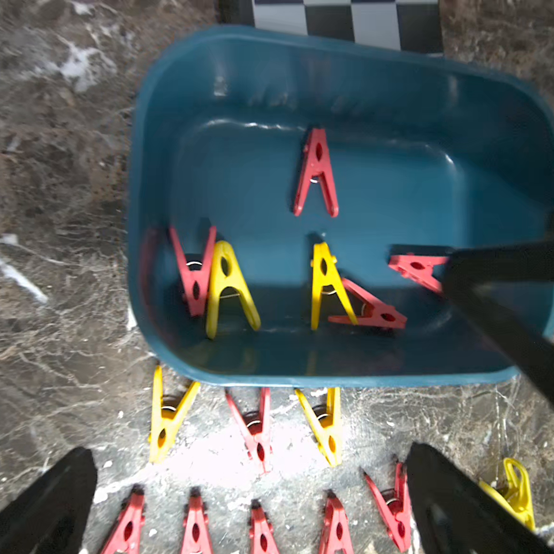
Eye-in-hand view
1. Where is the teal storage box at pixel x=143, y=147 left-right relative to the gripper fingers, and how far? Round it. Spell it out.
left by five centimetres
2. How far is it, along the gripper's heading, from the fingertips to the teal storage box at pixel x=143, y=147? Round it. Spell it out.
ten centimetres
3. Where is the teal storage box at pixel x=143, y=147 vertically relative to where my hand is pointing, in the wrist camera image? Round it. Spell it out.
up by seven centimetres
